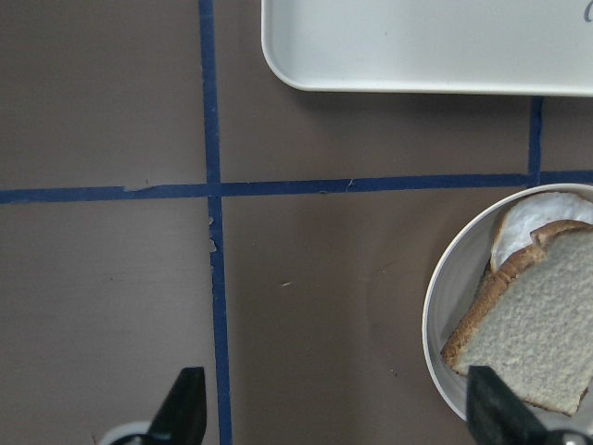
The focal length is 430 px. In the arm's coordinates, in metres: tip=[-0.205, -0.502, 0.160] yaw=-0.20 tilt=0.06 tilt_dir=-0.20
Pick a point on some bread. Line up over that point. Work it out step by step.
Bread: pixel (525, 326)
Going straight down, the gripper lands at: (304, 275)
Error right in the image: about 0.153 m
Error up in the image: about -0.034 m
Image right, in the arm's axes = (cos(yaw), sin(yaw)) = (cos(-0.20), sin(-0.20)) = (0.980, -0.199)
Image up, in the arm's axes = (-sin(yaw), cos(yaw)) = (0.199, 0.980)
Move = error right * image right + error up * image up = 0.153 * (0.980, -0.199) + (-0.034) * (0.199, 0.980) = (0.143, -0.064) m
New position = tip + move = (-0.205, -0.502) + (0.143, -0.064) = (-0.062, -0.566) m
Distance to move = sqrt(0.143^2 + (-0.064)^2) = 0.157 m
Lined up before moving (within 0.02 m)? 0.157 >= 0.02, so no
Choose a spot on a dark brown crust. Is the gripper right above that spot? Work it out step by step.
Dark brown crust: pixel (530, 255)
Going straight down, the gripper lands at: (304, 275)
Error right in the image: about 0.148 m
Error up in the image: about 0.019 m
Image right, in the arm's axes = (cos(yaw), sin(yaw)) = (cos(-0.20), sin(-0.20)) = (0.980, -0.199)
Image up, in the arm's axes = (-sin(yaw), cos(yaw)) = (0.199, 0.980)
Move = error right * image right + error up * image up = 0.148 * (0.980, -0.199) + 0.019 * (0.199, 0.980) = (0.149, -0.011) m
New position = tip + move = (-0.205, -0.502) + (0.149, -0.011) = (-0.056, -0.513) m
Distance to move = sqrt(0.149^2 + (-0.011)^2) = 0.149 m
Lined up (within 0.02 m)? 0.149 >= 0.02, so no
